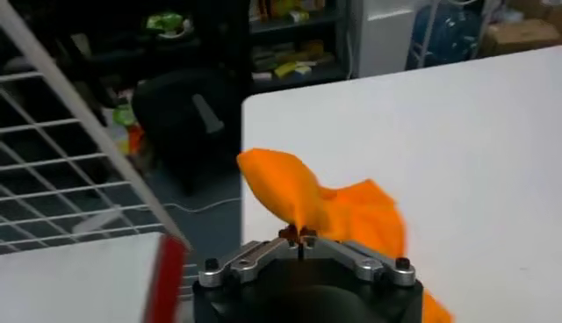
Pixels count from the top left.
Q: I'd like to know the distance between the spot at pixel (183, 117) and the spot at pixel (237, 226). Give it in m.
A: It's about 0.560 metres.
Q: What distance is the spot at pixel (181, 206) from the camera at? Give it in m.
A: The camera is 1.422 metres from the spot at pixel (181, 206).
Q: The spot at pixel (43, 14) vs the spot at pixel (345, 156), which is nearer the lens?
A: The closer one is the spot at pixel (345, 156).
